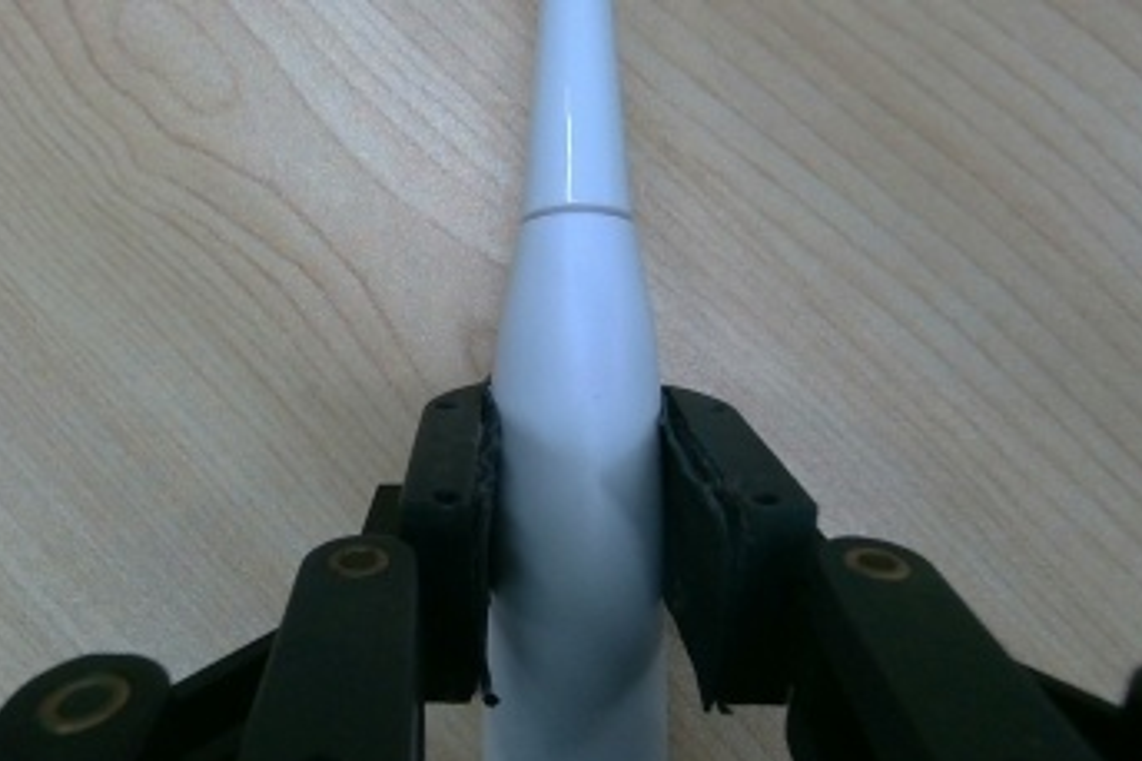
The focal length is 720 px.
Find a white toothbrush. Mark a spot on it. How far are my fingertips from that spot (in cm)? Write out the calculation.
Where the fingertips would meet: at (566, 440), depth ~ 11.2 cm
White toothbrush: at (572, 483), depth ~ 8.5 cm
Ahead = object depth - fingertip depth = 8.5 - 11.2 = -2.7 cm
Right of the fingertips ~ -0.1 cm
Down from the fingertips ~ 0.3 cm
Straight-line distance = sqrt(ahead**2 + right**2 + down**2) = sqrt((-2.7)**2 + (-0.1)**2 + 0.3**2) = 2.7 cm
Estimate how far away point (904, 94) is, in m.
0.115
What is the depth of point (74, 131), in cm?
11.5
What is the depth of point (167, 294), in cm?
11.4
